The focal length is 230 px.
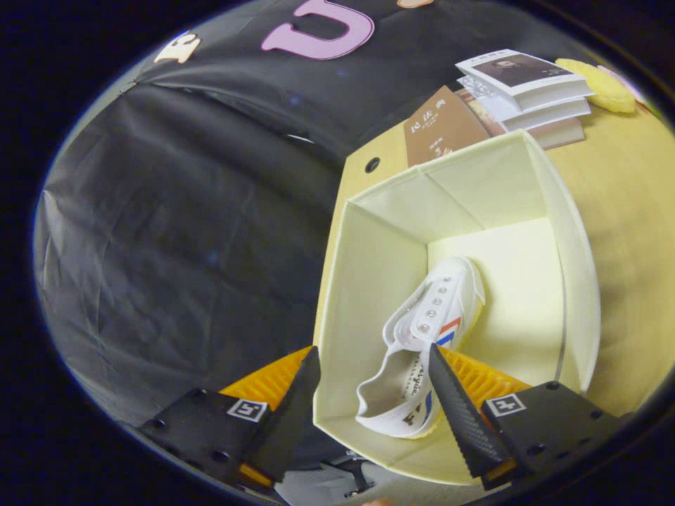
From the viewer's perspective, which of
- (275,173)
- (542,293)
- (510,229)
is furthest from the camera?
(275,173)

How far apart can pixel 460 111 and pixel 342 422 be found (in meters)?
0.520

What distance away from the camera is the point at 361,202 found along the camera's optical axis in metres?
0.242

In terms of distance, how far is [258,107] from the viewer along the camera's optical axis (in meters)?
0.686

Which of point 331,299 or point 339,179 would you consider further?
point 339,179

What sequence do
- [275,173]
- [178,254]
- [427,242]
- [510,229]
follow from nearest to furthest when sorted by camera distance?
[510,229] → [427,242] → [178,254] → [275,173]

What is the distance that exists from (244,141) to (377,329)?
833mm

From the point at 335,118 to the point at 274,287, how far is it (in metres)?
0.731

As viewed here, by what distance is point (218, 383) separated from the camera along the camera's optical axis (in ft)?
1.746

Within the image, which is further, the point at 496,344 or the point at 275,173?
the point at 275,173

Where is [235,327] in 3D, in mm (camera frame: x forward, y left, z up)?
(629, 324, -255)

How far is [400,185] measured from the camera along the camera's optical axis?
0.651 ft

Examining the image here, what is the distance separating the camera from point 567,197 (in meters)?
0.069

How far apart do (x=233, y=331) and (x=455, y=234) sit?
66.6 cm

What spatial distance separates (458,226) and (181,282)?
0.699m

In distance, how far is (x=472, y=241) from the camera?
25.4 cm

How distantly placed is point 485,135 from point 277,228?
2.228ft

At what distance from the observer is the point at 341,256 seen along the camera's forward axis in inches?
9.18

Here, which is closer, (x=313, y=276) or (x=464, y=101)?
(x=464, y=101)

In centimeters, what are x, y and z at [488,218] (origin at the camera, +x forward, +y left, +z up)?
(21.6, -16.6, 4.6)

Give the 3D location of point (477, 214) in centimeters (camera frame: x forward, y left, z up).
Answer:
(21.4, -15.0, 5.0)

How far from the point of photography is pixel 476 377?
0.272 ft

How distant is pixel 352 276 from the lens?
236 millimetres
